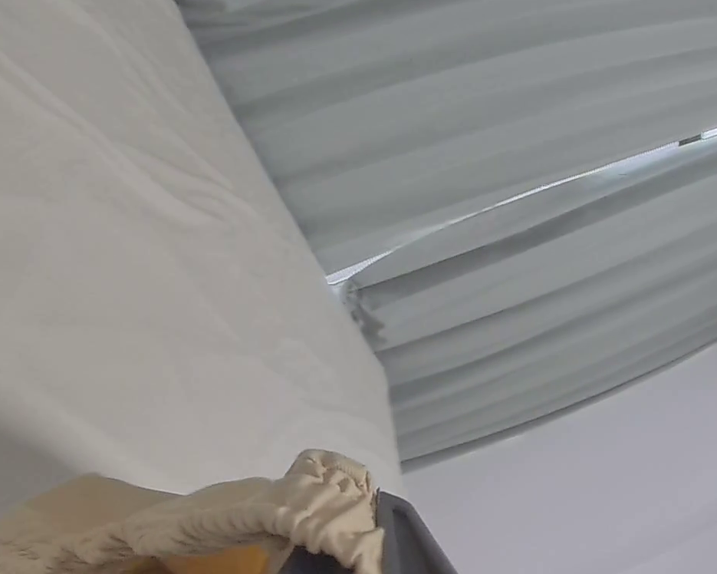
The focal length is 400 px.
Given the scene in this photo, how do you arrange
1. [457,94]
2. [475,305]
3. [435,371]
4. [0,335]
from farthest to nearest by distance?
[435,371] → [475,305] → [457,94] → [0,335]

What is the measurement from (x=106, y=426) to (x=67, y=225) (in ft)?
0.67

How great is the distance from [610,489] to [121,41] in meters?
2.56

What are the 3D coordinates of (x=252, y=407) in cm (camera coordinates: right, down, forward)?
(-16.1, 18.2, 57.9)

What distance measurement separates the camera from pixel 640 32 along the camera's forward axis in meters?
0.96

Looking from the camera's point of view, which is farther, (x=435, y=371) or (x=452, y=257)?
(x=435, y=371)

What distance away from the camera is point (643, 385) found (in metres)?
1.93

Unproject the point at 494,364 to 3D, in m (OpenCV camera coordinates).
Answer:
(0.622, 0.352, 1.752)

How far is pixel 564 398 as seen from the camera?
6.310ft

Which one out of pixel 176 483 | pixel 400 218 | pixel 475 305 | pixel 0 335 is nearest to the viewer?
pixel 0 335

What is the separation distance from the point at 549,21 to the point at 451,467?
2.12m

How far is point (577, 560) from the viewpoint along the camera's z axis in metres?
1.64

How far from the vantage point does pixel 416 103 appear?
1093 mm

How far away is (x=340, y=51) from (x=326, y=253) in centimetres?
65.2

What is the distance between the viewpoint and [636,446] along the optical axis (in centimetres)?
178.5

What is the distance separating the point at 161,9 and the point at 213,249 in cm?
62.5

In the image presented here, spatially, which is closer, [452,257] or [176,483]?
[176,483]

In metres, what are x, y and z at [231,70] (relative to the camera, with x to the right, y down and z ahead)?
(-0.353, -0.604, 1.002)

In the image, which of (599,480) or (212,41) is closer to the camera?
(212,41)

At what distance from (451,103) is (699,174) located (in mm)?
1082

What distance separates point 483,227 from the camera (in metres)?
1.35

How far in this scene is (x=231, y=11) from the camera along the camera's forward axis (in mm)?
891

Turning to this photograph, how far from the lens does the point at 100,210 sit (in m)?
0.41
